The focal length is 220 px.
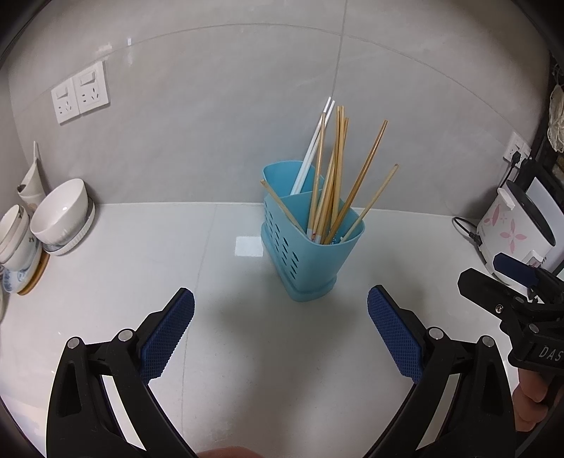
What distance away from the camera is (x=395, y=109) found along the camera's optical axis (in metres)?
0.28

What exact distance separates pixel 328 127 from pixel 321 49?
0.428 ft

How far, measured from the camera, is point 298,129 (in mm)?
315

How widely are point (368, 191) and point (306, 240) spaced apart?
0.27 meters

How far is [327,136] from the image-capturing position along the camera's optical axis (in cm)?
32.6

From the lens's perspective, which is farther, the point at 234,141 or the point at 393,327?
the point at 234,141

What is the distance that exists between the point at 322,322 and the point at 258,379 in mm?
119

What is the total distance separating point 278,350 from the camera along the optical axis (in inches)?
10.04

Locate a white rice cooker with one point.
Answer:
[514,229]

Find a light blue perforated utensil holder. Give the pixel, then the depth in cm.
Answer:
(310,247), 21.5 cm

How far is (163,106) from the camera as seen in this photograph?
264 mm

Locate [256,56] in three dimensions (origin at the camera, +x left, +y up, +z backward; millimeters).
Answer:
(32, 240, -224)

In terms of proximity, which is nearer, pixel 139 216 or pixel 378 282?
pixel 378 282

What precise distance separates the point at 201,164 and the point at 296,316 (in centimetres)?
29.7

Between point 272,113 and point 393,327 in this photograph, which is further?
point 272,113

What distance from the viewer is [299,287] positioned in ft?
0.95

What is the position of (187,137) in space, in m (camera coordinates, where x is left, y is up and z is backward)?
(0.154, 0.157, -0.312)

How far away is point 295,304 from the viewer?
30.1 centimetres

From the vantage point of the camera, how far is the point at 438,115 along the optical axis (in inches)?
10.74
